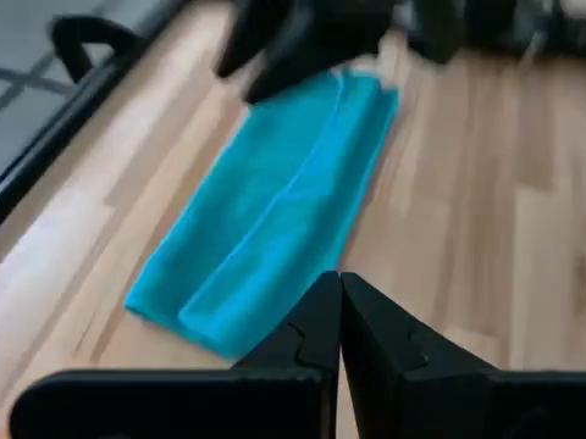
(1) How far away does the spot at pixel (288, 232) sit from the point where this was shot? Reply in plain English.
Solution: The picture puts the spot at pixel (288, 232) at a depth of 0.321 m.
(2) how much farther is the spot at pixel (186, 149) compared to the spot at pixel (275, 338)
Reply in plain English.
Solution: The distance from the camera to the spot at pixel (186, 149) exceeds that to the spot at pixel (275, 338) by 0.311 m.
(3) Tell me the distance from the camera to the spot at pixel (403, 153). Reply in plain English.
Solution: The spot at pixel (403, 153) has a depth from the camera of 0.369 m.
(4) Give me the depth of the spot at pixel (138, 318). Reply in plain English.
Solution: The camera sees the spot at pixel (138, 318) at a depth of 0.288 m.
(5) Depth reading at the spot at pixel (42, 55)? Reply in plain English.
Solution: In camera coordinates, the spot at pixel (42, 55) has a depth of 1.877 m.
